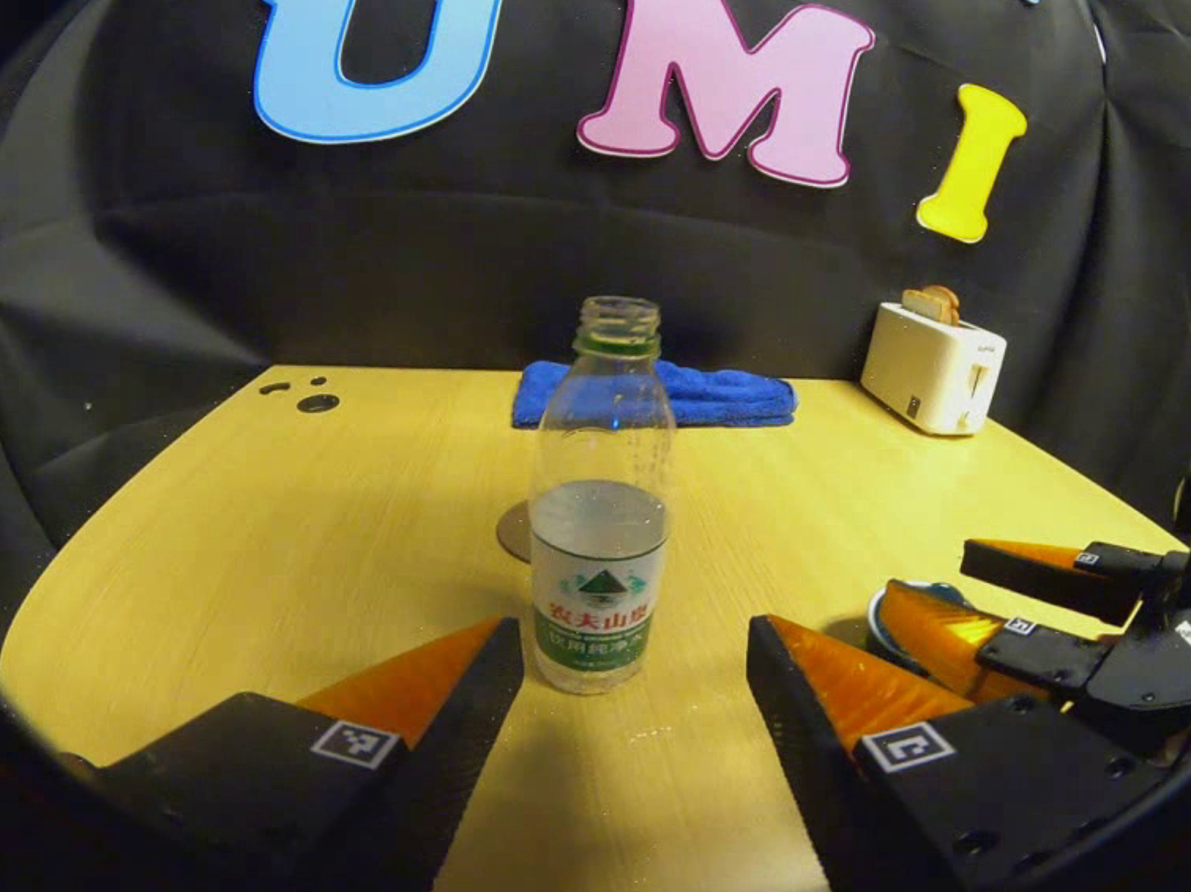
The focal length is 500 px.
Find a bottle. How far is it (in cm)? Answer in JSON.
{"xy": [606, 419], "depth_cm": 18.0}
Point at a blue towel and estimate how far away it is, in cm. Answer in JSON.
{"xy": [720, 396], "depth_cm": 58.8}
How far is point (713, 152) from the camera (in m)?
0.527
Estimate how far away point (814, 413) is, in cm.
64.1
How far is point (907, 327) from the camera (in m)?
0.648
